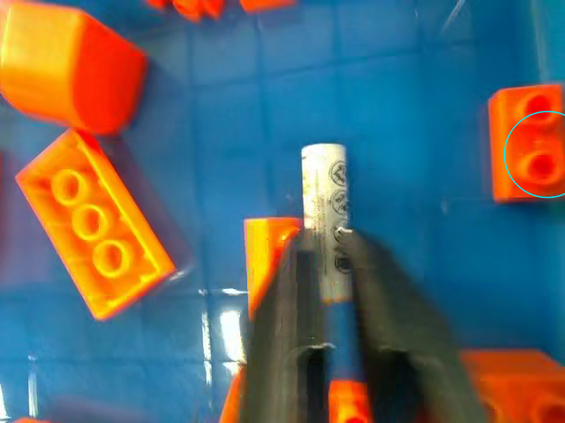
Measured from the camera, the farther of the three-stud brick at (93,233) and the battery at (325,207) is the three-stud brick.
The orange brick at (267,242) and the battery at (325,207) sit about 22mm from each other.
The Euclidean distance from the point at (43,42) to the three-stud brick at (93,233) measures 66mm.
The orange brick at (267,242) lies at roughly 109mm from the camera.
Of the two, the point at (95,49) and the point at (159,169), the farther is the point at (159,169).
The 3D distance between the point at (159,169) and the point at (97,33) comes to 49mm.
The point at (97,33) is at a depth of 110mm.
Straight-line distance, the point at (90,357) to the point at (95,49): 117mm.
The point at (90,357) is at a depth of 140mm.
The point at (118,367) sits 137mm from the camera.
